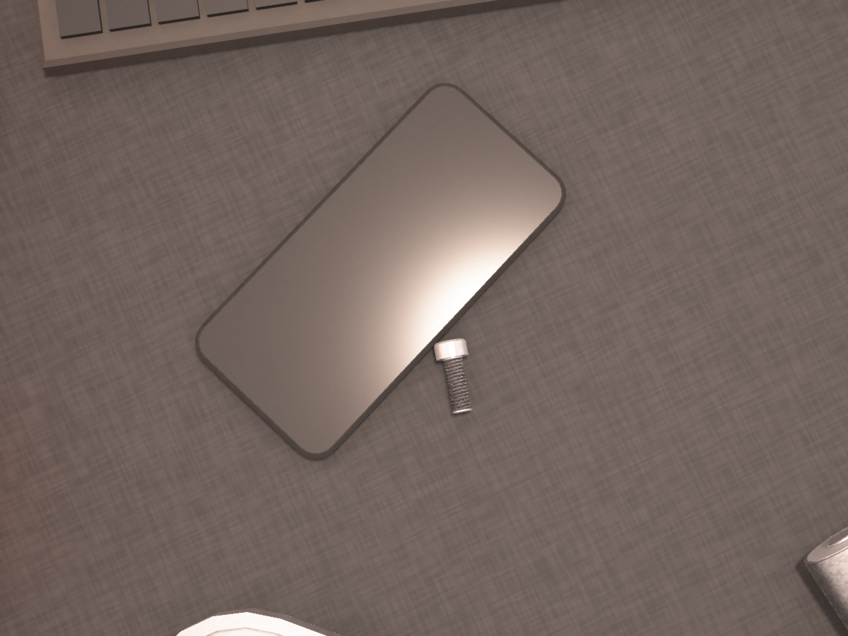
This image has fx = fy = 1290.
From the camera, how far is the bolt at (454, 371) in inches? Return JSON.
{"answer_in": 19.1}
Would you say the phone at (380, 270) lies more than 30 inches from where the camera is? Return JSON.
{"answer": false}
What distance is the spot at (153, 511) from the camera at in inches? Return JSON.
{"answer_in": 19.3}
Say whether the spot at (285, 279) is located less than 30 inches from the camera that shot this. Return JSON.
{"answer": true}
How far is it from the bolt at (454, 371) over to the phone at (380, 270) in inches? Return JSON.
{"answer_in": 1.9}
How far is the spot at (42, 538) from where the picture was taken in inches? Return JSON.
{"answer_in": 19.2}
